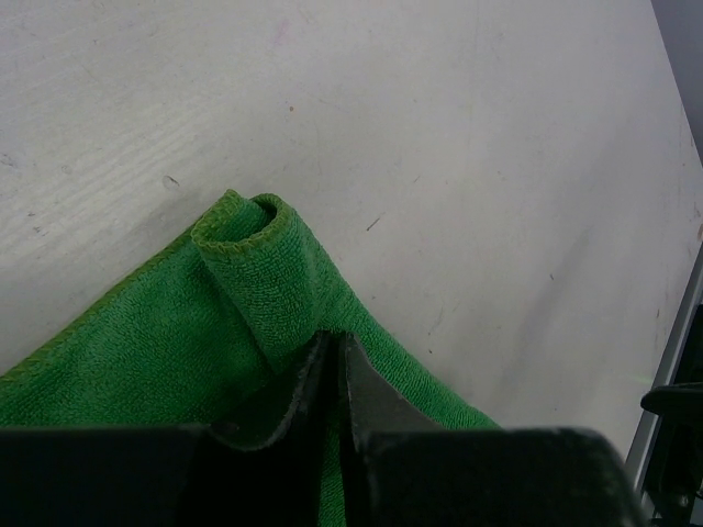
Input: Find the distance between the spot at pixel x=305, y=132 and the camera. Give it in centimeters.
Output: 16.8 cm
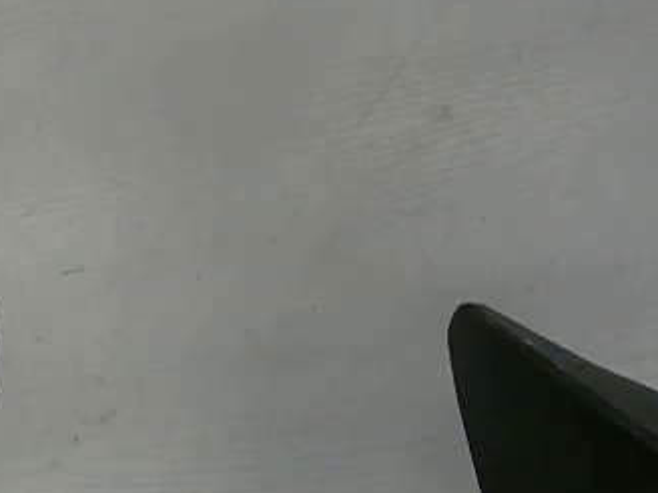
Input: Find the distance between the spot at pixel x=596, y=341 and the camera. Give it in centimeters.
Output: 27.0 cm
